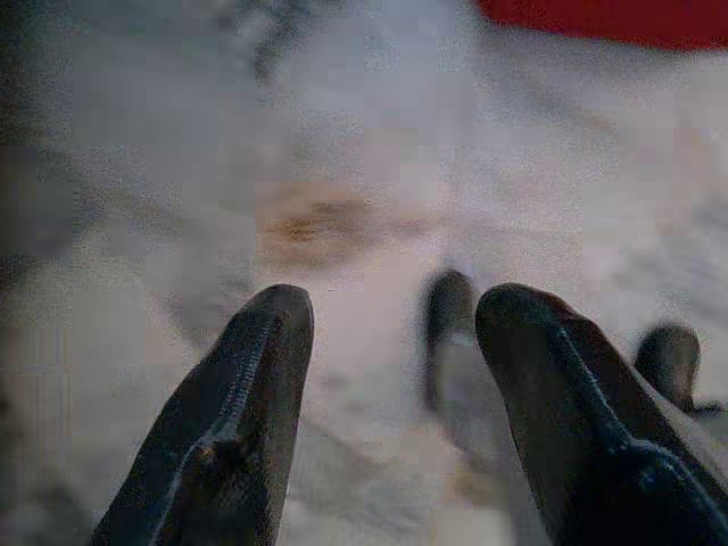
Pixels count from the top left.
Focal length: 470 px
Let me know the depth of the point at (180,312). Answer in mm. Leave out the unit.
700

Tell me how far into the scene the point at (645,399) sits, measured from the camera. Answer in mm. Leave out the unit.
61

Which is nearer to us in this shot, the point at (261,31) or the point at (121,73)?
point at (261,31)

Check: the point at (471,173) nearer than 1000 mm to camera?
Yes

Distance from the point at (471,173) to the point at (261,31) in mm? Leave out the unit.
374

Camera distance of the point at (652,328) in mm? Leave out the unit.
611

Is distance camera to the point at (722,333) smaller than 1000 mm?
Yes

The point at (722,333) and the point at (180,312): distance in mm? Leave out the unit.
775

